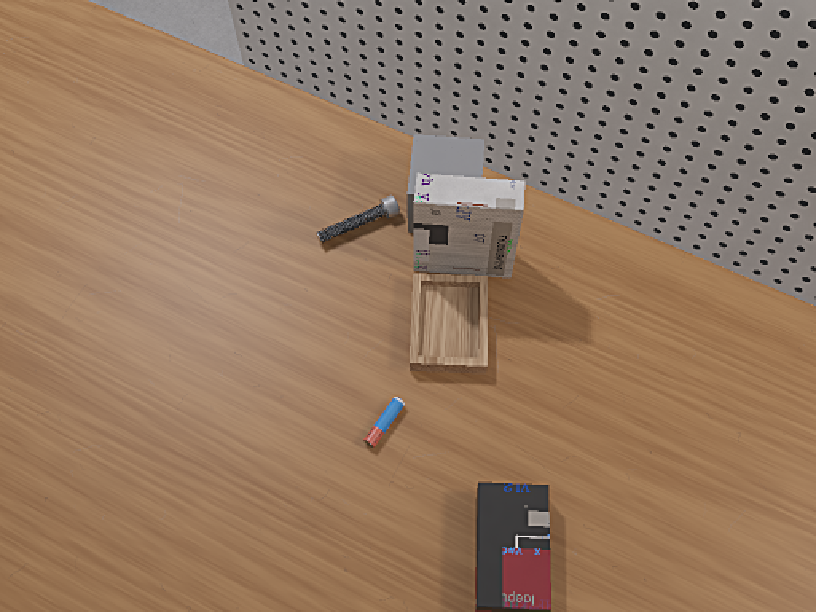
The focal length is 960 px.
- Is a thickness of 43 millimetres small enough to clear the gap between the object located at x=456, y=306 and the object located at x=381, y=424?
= No
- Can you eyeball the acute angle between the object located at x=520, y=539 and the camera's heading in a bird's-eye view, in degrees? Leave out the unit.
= 3
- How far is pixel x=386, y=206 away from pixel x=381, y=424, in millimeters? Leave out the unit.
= 199
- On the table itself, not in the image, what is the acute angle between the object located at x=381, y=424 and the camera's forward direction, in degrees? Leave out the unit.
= 35
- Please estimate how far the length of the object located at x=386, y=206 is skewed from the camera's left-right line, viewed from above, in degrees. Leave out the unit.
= 27
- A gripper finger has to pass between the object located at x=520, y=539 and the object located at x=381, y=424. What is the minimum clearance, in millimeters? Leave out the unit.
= 85
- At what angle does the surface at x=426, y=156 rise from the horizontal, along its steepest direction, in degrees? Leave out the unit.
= 0
